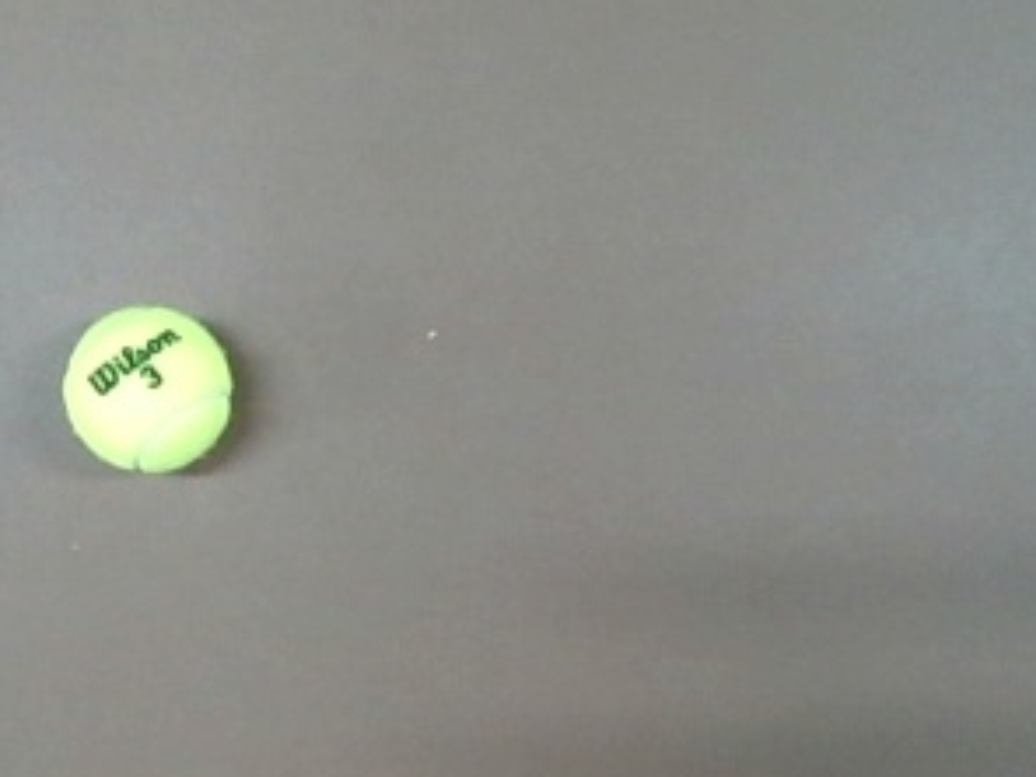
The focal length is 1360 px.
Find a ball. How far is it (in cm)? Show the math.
Location: (152, 376)
Edges: (64, 390), (229, 390)
Apparent size = 229 - 64 = 165 px
True size ≈ 6.6 cm
Depth = focal length * true size / apparent size = 1360 * 6.6 / 165 = 54.4 cm
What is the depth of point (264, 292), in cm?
59.3
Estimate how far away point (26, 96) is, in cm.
58.5
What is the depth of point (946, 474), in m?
0.597
